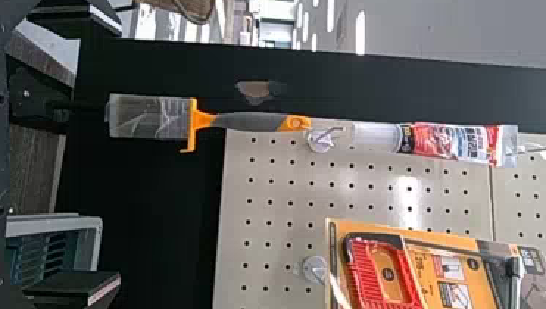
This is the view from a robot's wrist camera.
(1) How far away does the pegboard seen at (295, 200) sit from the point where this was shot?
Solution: about 452 mm
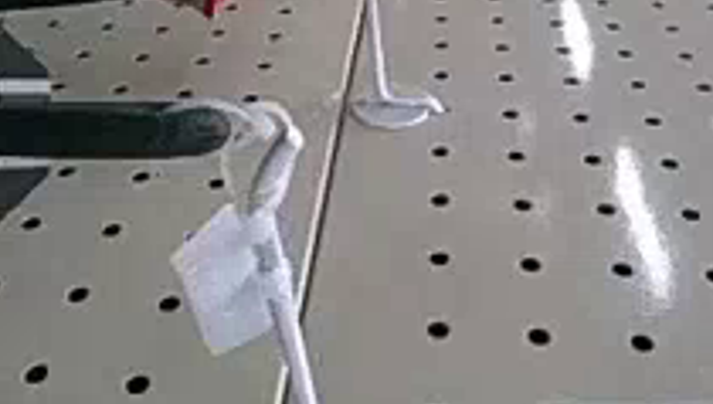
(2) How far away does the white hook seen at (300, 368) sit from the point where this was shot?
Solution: about 152 mm
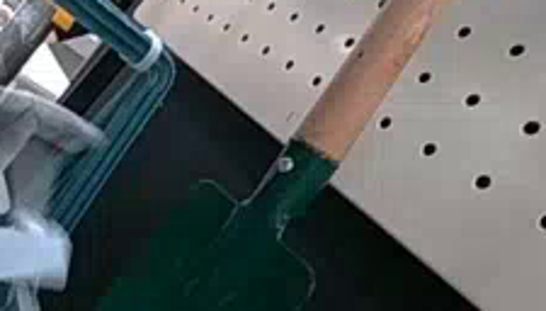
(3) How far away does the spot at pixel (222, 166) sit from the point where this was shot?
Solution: about 366 mm
